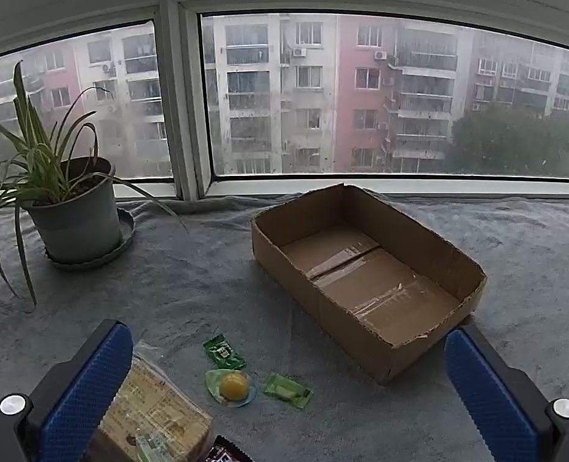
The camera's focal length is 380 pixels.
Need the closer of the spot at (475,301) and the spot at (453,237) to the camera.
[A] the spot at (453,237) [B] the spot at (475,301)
B
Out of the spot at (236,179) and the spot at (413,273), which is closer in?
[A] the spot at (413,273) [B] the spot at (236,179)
A
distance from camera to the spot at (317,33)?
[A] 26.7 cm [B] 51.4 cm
B
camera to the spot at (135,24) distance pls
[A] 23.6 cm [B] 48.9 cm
B
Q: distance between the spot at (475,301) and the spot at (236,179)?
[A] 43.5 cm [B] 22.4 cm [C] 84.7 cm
A
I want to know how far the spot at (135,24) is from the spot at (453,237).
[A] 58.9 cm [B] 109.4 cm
A
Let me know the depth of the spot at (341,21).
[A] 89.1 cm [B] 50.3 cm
B
